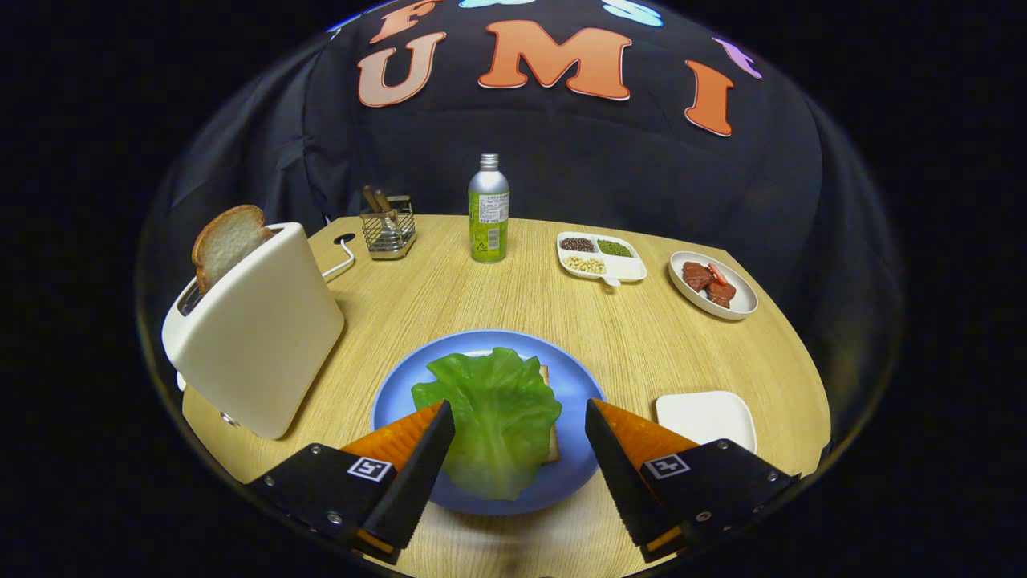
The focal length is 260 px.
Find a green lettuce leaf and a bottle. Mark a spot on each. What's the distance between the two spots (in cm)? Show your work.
Green lettuce leaf: pixel (497, 392), depth ≈ 19.9 cm
Bottle: pixel (490, 187), depth ≈ 34.8 cm
Difference in the image plane ≈ 27.3 cm
Depth difference = 34.8 - 19.9 = 14.9 cm
Distance = √(difference in the image plane² + depth difference²) = √(27.3² + 14.9²) = 31.1 cm
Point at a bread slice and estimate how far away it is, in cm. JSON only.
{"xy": [554, 448], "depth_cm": 18.4}
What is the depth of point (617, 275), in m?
0.411
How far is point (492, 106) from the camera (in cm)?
46.3
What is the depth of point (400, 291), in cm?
35.7
